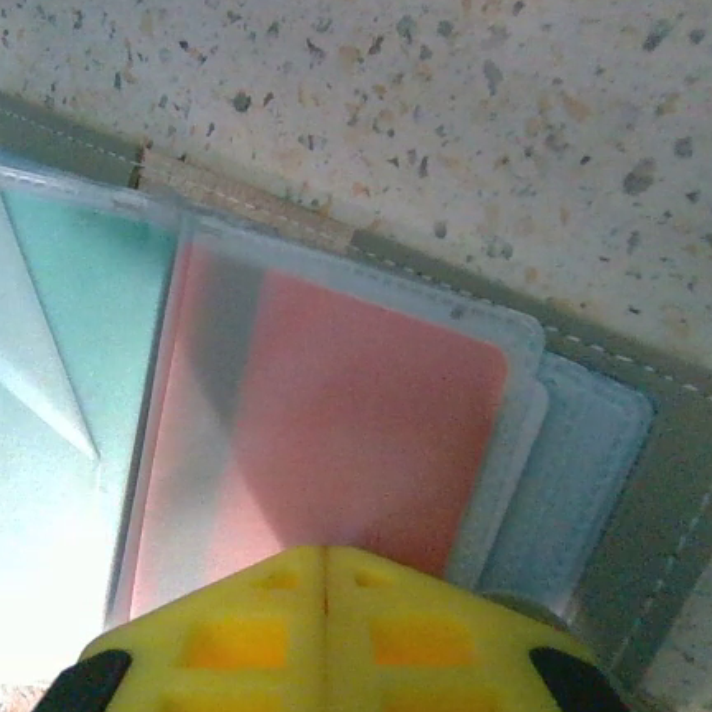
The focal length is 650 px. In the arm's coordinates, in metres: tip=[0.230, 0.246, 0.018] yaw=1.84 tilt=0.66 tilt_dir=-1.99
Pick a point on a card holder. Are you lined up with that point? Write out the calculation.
Card holder: pixel (688, 467)
Spot straight below the gripper: (362, 555)
Error right in the image ≈ 0.045 m
Error up in the image ≈ 0.021 m
Image right, in the arm's axes = (cos(yaw), sin(yaw)) = (cos(1.84), sin(1.84)) = (-0.266, 0.964)
Image up, in the arm's axes = (-sin(yaw), cos(yaw)) = (-0.964, -0.266)
Move = error right * image right + error up * image up = 0.045 * (-0.266, 0.964) + 0.021 * (-0.964, -0.266) = (-0.032, 0.038) m
New position = tip + move = (0.230, 0.246) + (-0.032, 0.038) = (0.198, 0.284) m
Distance to move = sqrt((-0.032)^2 + 0.038^2) = 0.050 m
Lined up (within 0.02 m)? 0.050 >= 0.02, so no
